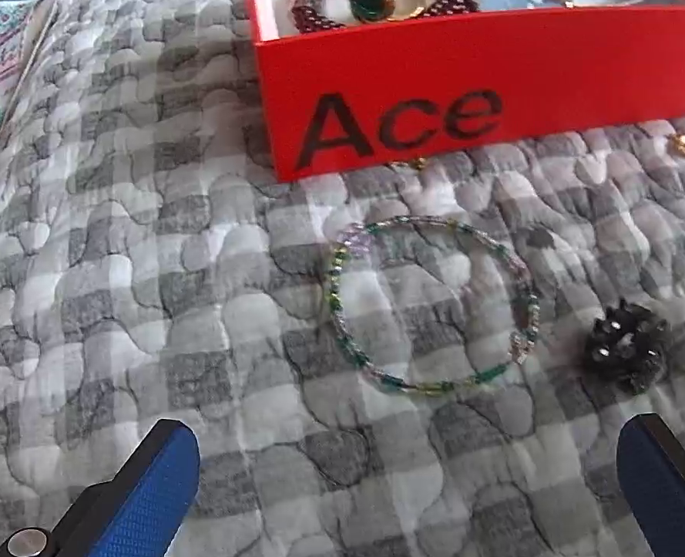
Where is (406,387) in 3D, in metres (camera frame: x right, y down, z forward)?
(0.017, 0.029, 0.148)

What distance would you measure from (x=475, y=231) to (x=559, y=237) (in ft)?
0.094

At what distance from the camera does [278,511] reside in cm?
13.1

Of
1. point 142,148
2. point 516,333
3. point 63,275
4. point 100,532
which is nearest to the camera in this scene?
point 100,532

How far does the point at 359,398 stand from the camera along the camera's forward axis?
0.484 feet

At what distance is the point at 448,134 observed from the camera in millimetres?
190

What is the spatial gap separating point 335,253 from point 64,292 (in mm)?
91

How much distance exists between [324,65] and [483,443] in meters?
0.113

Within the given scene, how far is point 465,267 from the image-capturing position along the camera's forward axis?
17.0 centimetres

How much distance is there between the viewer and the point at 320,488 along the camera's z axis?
0.441 ft

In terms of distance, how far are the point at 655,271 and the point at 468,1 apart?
0.117m

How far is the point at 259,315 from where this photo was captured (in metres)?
0.163

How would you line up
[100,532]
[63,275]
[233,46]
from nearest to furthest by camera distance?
[100,532]
[63,275]
[233,46]

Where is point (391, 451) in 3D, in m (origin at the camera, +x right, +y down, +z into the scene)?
(0.012, 0.044, 0.139)

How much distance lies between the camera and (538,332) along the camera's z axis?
0.511ft

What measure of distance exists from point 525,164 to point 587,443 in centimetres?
10.3

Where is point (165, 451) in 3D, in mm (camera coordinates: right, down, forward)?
(-34, 33, 101)

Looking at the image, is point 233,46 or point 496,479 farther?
point 233,46

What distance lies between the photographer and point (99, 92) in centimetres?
22.7

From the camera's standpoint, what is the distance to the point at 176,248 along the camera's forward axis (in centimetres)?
17.8

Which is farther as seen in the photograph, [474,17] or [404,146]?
[404,146]

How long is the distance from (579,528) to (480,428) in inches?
1.48

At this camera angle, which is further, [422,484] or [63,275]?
[63,275]
